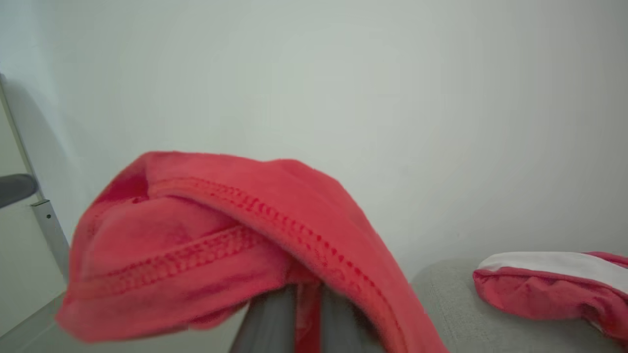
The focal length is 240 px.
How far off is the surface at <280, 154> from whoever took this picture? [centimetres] 63.3 centimetres.
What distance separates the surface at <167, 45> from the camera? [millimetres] 582 millimetres.
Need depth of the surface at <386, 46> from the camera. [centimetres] 50.4 centimetres.
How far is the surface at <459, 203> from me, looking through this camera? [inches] 23.5 inches.
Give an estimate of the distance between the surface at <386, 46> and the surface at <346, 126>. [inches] 7.4 inches.
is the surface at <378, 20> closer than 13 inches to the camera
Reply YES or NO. NO.
